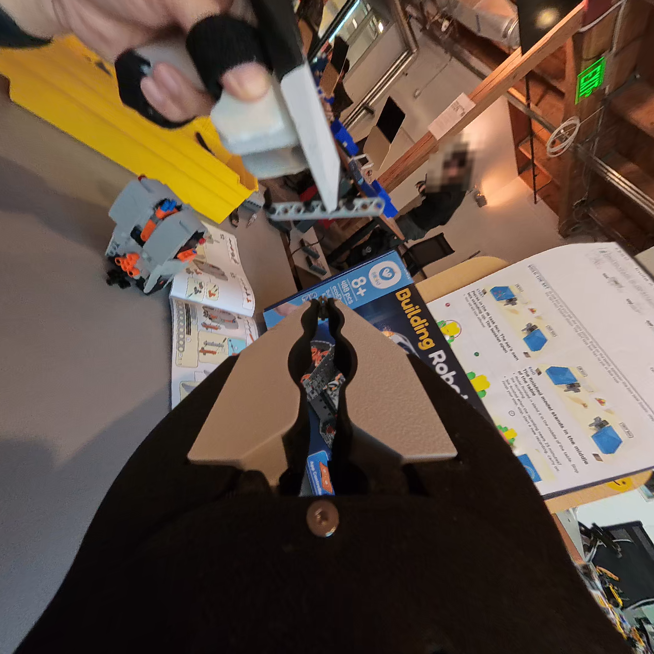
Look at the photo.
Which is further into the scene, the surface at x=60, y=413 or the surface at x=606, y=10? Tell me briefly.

Farther: the surface at x=606, y=10

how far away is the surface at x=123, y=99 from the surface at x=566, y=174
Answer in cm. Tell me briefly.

Looks like 613.0cm.

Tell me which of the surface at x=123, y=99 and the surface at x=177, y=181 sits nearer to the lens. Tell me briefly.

Should be the surface at x=123, y=99.

